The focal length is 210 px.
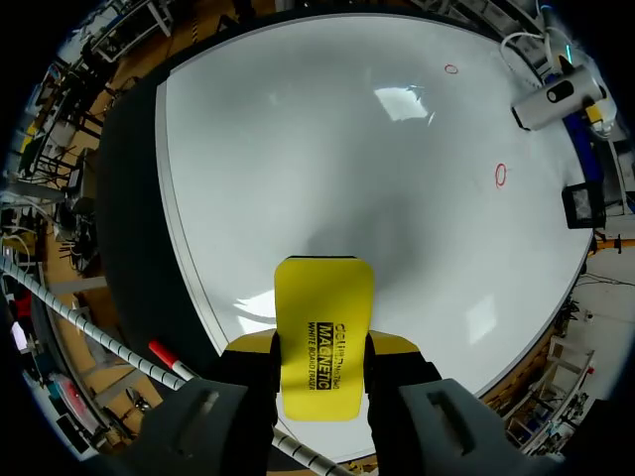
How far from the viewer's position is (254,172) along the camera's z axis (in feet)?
0.531

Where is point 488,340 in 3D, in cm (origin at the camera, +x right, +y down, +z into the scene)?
(19.2, 11.4, 16.5)

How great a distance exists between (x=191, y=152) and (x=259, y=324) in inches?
6.82

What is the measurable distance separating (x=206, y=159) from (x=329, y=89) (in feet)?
0.444

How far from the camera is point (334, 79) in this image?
16.5 centimetres

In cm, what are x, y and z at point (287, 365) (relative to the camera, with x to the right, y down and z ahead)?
(-1.8, 6.3, 9.3)

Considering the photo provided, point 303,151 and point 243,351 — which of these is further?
point 303,151

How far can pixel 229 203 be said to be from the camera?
0.528ft

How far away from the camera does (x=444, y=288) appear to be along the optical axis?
0.164 metres

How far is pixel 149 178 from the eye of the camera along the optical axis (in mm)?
160

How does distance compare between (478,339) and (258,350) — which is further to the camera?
(478,339)

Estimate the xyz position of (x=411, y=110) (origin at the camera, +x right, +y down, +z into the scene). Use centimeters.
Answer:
(8.9, -13.3, 16.7)

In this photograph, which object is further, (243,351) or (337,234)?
(337,234)

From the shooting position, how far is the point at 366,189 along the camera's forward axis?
164 millimetres

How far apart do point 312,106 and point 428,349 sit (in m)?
0.254

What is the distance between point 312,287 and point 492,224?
20.2cm

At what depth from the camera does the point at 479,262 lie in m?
0.166

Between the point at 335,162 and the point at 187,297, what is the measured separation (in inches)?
7.10

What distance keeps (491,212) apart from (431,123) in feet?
0.371

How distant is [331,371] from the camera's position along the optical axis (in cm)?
9.2

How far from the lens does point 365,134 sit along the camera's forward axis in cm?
16.5
